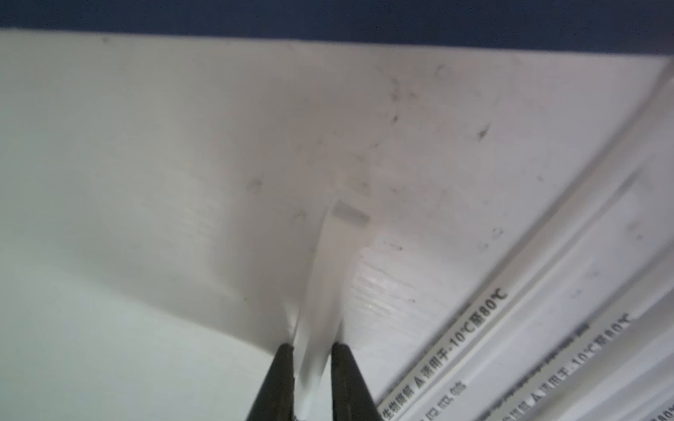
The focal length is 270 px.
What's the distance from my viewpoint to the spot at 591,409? 125 millimeters
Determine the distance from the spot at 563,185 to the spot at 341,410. 84 millimeters
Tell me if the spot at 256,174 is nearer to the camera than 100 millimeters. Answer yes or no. yes
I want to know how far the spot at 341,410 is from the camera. 74 millimeters
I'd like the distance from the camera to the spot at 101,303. 80 millimeters
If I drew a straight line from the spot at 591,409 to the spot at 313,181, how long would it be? 151 millimeters
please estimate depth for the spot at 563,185 81 millimeters
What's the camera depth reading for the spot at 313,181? 73 millimeters
